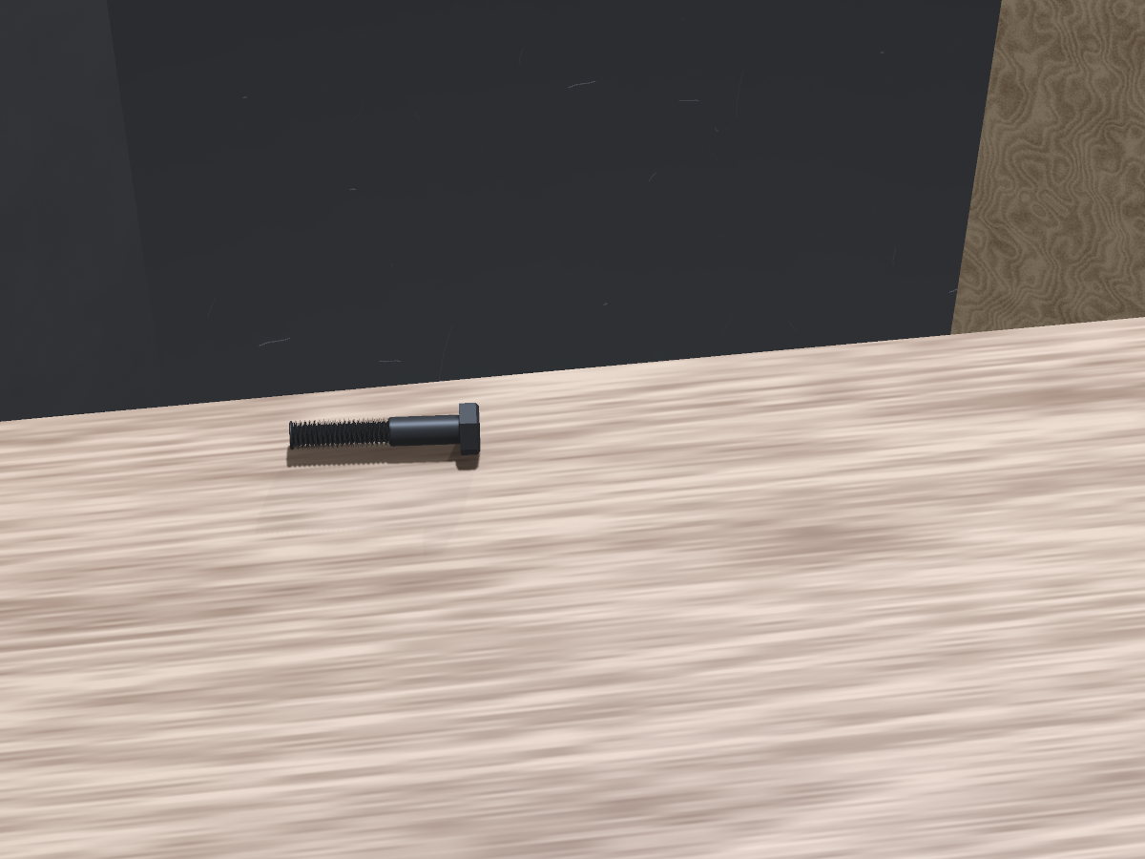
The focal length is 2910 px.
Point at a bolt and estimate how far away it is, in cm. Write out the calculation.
Position in the image: (395, 431)
Edge pixels: (289, 429), (479, 429)
Size in the image = 479 - 289 = 190 px
Real size ~ 3.1 cm
Depth = focal length * real size / size in the image = 2910 * 3.1 / 190 = 47.5 cm
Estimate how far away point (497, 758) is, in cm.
43.8
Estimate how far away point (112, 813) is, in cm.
43.1
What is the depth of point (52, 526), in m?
0.467
